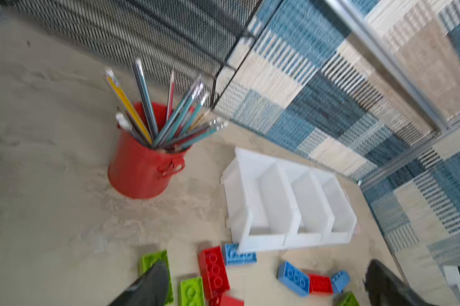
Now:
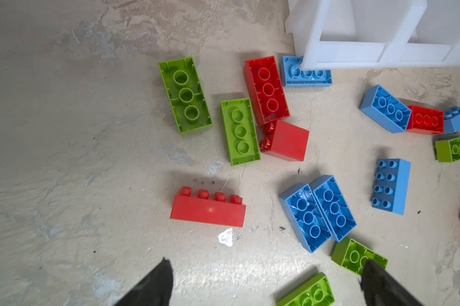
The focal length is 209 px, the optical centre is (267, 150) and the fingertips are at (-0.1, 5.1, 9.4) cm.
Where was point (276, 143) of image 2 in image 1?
out of view
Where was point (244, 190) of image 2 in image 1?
out of view
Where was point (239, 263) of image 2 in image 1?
out of view
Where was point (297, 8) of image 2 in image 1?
[234, 216]
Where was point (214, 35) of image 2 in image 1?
[179, 230]
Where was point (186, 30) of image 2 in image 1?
[160, 228]
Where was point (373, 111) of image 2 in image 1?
[286, 280]
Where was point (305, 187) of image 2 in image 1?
out of view
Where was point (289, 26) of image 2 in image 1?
[228, 224]
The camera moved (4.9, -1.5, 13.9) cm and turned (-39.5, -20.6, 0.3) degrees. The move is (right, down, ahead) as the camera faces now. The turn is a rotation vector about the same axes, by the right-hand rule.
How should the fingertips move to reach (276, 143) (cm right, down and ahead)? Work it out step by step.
Match in image 1: out of view, so can't triangulate
Depth ≈ 21.1 cm
Right of the camera = (x - centre x) · depth / focal length = (276 - 267) · 21.1 / 209 = 0.9 cm
Down from the camera = (y - centre y) · depth / focal length = (143 - 150) · 21.1 / 209 = -0.7 cm
Offset = (right, down, depth) - fingertips = (0.9, -0.7, 21.1) - (-0.1, 5.1, 9.4) = (1.0, -5.8, 11.7) cm
Between the fingers? no
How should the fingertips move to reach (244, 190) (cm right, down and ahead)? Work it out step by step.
Match in image 1: out of view, so can't triangulate
Depth ≈ 22.9 cm
Right of the camera ≈ -2.5 cm
Down from the camera ≈ 4.2 cm
Offset = (right, down, depth) - fingertips = (-2.5, 4.2, 22.9) - (-0.1, 5.1, 9.4) = (-2.4, -0.9, 13.5) cm
Between the fingers? no
